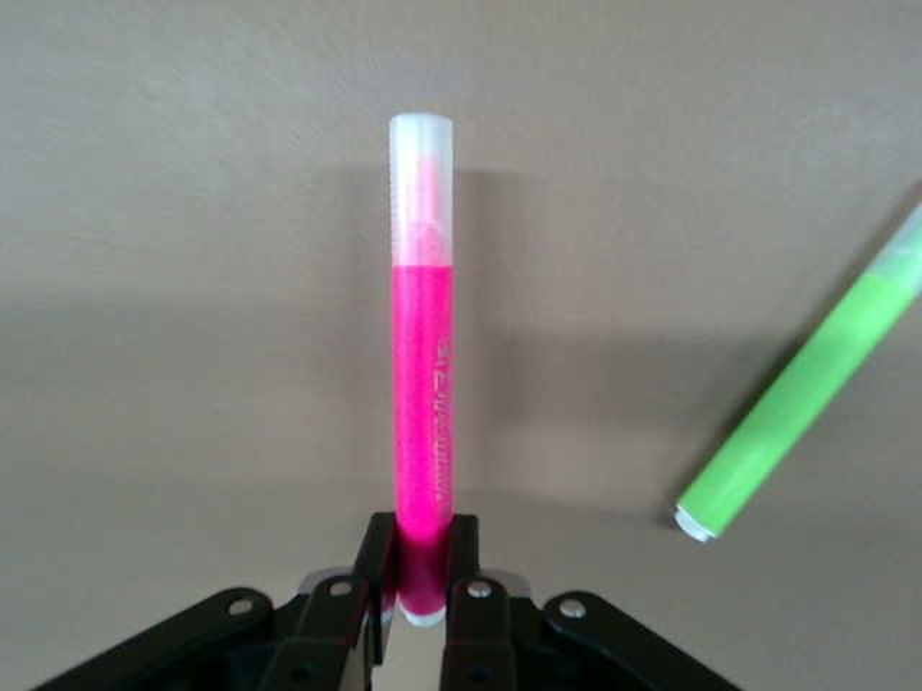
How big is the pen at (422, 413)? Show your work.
Actual size ≈ 13.2 cm
Edges: (420, 114), (425, 625)
Size in pixels = √((425 - 420)² + (625 - 114)²) = 511 px
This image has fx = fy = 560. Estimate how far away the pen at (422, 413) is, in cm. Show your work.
Depth = focal length · actual size / size in pixels = 560 · 13.2 / 511 = 14.5 cm
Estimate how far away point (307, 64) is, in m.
0.165
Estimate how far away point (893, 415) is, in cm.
17.6
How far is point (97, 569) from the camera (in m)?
0.200
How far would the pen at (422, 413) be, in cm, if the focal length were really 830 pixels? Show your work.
Depth = focal length · actual size / size in pixels = 830 · 13.2 / 511 = 21.4 cm
